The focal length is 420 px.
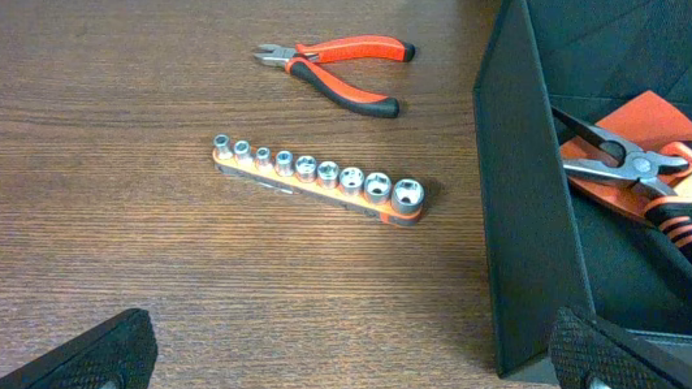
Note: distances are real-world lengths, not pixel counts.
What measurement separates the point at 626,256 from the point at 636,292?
0.061 feet

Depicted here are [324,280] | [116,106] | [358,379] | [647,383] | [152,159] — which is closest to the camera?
[647,383]

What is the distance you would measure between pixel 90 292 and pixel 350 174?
143 mm

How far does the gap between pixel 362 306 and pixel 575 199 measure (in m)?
0.135

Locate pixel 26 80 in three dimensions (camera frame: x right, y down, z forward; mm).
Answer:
(-220, -79, 292)

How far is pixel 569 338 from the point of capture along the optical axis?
88mm

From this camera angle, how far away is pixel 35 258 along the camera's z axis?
222 mm

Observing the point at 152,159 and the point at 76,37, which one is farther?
the point at 76,37

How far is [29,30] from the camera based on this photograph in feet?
1.048

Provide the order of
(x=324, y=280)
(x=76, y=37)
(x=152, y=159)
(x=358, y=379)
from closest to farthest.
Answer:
1. (x=358, y=379)
2. (x=324, y=280)
3. (x=152, y=159)
4. (x=76, y=37)

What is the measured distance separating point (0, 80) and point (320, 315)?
27.8cm

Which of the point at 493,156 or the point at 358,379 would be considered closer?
the point at 358,379

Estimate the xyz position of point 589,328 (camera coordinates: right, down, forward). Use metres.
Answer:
(0.047, 0.026, 0.081)

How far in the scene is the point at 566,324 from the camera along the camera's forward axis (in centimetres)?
9.0

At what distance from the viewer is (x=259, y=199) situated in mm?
240

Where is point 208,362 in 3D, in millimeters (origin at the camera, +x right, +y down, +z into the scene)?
(-62, 76, 195)

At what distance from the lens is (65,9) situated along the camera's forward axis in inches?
13.11

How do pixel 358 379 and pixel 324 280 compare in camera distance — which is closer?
pixel 358 379

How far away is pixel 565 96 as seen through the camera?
27.4 centimetres

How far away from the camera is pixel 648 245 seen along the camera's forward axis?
22.0 cm

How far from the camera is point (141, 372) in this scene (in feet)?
0.302

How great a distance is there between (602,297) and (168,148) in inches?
9.97

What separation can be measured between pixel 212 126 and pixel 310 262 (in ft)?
0.370
